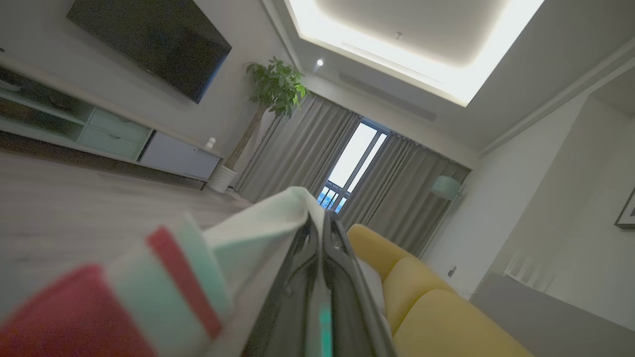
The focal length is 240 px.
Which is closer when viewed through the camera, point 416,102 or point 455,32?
point 455,32

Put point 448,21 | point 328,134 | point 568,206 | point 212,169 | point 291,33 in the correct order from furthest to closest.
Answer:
1. point 328,134
2. point 291,33
3. point 212,169
4. point 448,21
5. point 568,206

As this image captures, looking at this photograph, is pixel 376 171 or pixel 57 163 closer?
pixel 57 163

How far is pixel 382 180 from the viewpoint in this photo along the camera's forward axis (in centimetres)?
354.6

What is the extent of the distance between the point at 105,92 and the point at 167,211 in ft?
3.53

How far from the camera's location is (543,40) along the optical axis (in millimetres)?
1531

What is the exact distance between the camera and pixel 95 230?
1214mm

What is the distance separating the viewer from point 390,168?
3546 mm

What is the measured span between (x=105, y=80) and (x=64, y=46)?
0.33 m

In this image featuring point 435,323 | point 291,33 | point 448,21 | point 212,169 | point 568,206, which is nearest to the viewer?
point 435,323

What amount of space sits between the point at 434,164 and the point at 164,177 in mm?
3400

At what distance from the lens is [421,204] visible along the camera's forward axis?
3.38m

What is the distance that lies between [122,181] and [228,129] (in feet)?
5.30

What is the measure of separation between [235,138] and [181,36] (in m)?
1.53

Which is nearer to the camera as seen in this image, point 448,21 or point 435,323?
point 435,323

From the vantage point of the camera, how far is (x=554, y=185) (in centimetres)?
142.8

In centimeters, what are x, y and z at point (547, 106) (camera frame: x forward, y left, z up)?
(185.7, -182.3, 72.4)

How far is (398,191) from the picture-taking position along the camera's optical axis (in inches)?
136.80

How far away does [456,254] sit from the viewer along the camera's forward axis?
2084 millimetres

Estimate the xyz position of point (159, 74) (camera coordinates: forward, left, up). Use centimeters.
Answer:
(207.1, 136.8, 107.4)

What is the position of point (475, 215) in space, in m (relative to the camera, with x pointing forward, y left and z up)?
(2.172, -1.417, -0.160)

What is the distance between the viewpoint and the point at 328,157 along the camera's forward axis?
376.3 cm

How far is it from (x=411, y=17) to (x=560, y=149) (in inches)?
66.30
